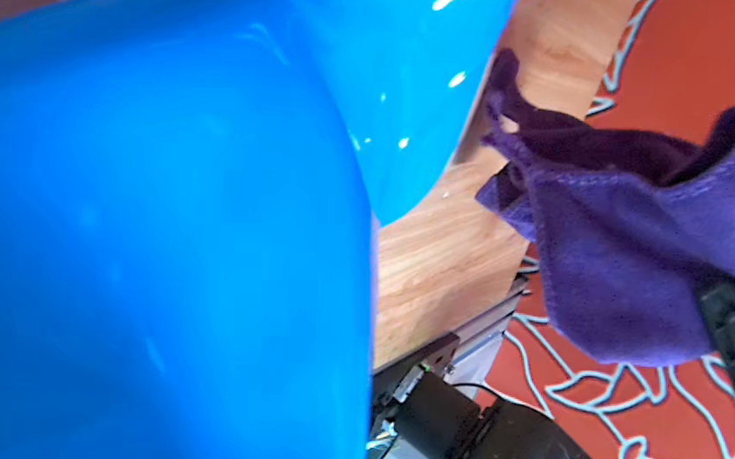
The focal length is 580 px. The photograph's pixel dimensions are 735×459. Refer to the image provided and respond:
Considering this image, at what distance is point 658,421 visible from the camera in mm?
689

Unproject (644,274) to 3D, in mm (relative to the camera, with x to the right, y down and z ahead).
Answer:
(113, 17, 295)

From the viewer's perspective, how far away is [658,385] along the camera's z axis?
0.679m

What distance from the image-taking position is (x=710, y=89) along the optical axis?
626 millimetres

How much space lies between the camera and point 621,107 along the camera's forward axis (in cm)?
66.0

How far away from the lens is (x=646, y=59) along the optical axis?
25.19 inches

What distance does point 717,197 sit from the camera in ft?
0.909

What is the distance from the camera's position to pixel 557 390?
729 millimetres

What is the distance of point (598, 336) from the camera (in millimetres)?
305

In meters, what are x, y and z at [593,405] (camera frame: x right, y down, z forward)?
(0.224, 0.173, 0.714)

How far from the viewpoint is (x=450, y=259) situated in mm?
430
